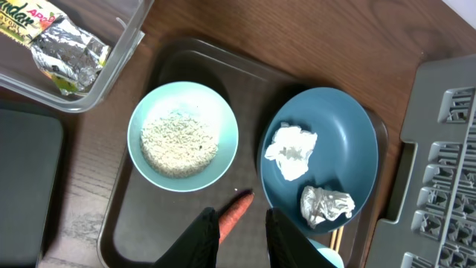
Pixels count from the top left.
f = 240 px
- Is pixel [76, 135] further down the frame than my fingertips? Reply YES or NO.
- NO.
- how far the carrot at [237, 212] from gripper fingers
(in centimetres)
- The gap from the gripper tips to the carrot at [237, 212] is around 23.3 cm.
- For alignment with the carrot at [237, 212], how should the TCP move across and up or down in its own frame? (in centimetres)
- The sideways and vertical offset from the gripper's axis to the carrot at [237, 212] is 0.2 cm left and 16.0 cm down.
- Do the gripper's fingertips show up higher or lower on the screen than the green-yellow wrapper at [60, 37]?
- The gripper's fingertips are lower in the photo.
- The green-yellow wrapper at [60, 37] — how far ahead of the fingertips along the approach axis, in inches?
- The forward offset of the green-yellow wrapper at [60, 37] from the gripper's fingertips along the approach axis is 7.6 in.
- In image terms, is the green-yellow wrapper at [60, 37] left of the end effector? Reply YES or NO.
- YES
